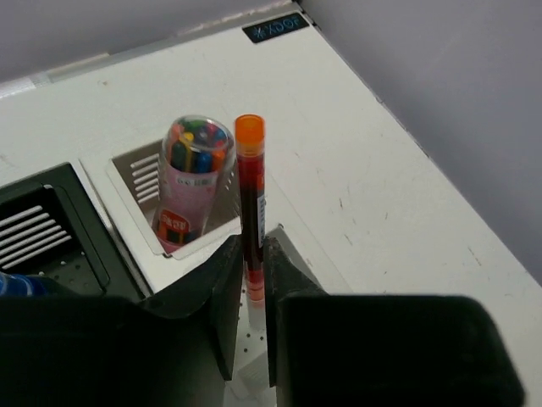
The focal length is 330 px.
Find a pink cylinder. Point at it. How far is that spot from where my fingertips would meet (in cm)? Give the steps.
Where the fingertips would meet: at (252, 244), depth ≈ 14.9 cm
Pink cylinder: at (190, 181), depth ≈ 21.5 cm
Forward = object depth - fingertip depth = 21.5 - 14.9 = 6.6 cm
Right of the fingertips ≈ -4.2 cm
Down from the fingertips ≈ -3.3 cm
Total distance = √(forward² + right² + down²) = √(6.6² + (-4.2)² + (-3.3)²) = 8.5 cm
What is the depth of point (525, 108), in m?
0.387
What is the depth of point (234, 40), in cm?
46.2
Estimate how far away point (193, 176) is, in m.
0.212
